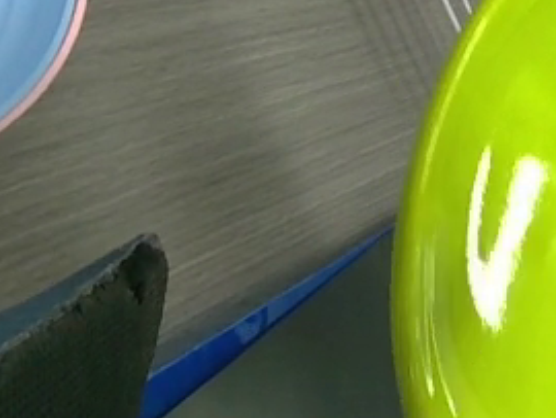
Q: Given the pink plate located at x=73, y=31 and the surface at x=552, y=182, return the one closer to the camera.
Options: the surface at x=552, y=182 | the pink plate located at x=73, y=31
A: the surface at x=552, y=182
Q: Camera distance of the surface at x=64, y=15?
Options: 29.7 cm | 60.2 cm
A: 29.7 cm
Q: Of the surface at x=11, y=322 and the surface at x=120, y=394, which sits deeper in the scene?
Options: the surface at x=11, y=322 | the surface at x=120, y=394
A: the surface at x=120, y=394
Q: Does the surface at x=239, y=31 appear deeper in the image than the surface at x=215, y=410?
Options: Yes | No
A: Yes
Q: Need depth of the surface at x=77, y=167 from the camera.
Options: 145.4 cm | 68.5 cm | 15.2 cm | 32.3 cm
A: 32.3 cm
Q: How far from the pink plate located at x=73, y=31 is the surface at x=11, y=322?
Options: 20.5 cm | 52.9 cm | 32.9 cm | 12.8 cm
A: 20.5 cm
